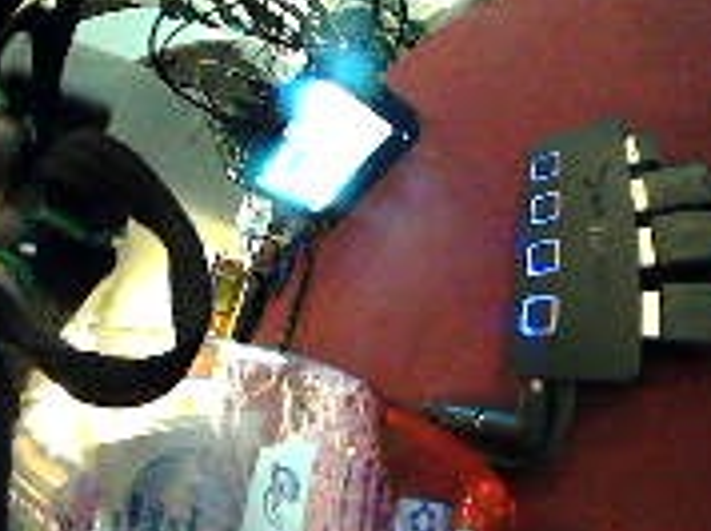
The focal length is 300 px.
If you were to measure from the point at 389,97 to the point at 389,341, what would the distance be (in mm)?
188

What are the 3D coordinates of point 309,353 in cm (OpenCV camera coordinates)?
(-4.2, 7.3, 26.0)

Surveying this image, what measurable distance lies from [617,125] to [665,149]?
0.080 feet

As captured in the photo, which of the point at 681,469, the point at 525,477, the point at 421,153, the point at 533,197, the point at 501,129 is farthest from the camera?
the point at 421,153

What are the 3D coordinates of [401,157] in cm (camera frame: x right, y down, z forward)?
(3.5, -9.4, 26.0)

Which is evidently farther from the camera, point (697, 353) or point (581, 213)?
point (581, 213)

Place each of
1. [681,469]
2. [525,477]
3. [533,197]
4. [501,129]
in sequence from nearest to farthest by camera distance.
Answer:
[681,469], [525,477], [533,197], [501,129]

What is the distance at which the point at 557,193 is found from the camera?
0.311ft

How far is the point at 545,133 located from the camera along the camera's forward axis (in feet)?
0.455

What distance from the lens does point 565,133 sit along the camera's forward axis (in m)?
0.102

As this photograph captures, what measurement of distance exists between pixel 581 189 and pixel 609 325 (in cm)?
5.2

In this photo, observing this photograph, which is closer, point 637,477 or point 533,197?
point 637,477

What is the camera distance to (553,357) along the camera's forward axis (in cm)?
7.3

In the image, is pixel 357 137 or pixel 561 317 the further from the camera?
pixel 357 137

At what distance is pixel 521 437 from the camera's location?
7.3cm

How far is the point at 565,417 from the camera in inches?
2.64

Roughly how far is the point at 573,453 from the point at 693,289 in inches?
2.46

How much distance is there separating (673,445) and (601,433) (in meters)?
0.023

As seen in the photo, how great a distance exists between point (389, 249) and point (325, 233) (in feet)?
0.452

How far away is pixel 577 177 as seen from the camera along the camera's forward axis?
0.296ft

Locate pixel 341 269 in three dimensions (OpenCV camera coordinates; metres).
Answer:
(-0.012, 0.003, 0.265)

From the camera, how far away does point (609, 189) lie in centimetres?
7.8

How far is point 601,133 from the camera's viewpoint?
0.291 feet
